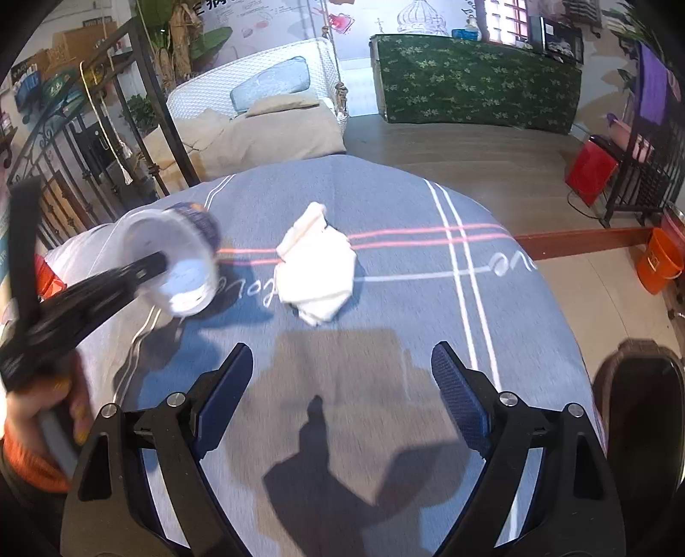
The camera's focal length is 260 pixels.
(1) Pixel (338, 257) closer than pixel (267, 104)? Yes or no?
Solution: yes
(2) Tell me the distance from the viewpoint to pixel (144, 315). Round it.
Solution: 9 in
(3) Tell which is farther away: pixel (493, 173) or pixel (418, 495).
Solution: pixel (493, 173)
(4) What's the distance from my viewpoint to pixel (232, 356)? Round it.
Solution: 4 in
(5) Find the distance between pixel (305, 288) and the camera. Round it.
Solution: 8 in
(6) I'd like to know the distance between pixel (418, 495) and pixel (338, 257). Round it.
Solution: 7 in
